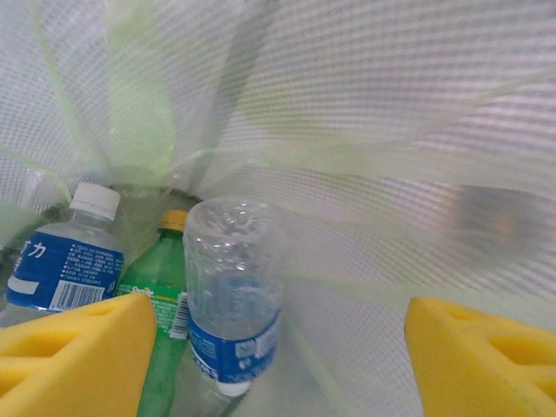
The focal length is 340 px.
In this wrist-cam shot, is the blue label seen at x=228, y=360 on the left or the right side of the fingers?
left
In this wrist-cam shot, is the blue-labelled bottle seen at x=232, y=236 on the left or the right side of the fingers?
left
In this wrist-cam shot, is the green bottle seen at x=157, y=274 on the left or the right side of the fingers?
left
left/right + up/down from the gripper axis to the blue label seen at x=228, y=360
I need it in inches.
1.3 left / 4.7 down
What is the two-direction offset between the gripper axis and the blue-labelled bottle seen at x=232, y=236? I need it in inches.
1.1 left / 1.5 down
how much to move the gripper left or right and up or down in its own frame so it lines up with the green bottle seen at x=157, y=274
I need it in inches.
3.5 left / 3.5 down
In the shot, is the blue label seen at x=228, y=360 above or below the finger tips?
below
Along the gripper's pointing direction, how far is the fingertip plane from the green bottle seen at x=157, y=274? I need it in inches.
4.7
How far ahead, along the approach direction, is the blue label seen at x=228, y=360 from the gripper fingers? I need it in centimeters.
7.0
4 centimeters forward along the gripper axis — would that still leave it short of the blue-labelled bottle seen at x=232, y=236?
yes
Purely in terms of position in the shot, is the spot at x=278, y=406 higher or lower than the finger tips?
lower
